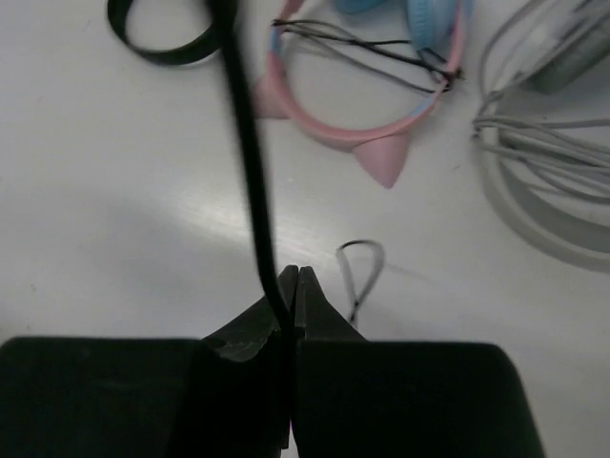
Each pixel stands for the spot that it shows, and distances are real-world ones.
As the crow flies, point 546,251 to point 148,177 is 379 mm.
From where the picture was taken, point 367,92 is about 361 mm away.
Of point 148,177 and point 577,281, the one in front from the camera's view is point 577,281.
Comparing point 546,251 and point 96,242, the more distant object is point 96,242.
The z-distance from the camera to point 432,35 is 315 mm.
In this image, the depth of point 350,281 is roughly 334 mm.
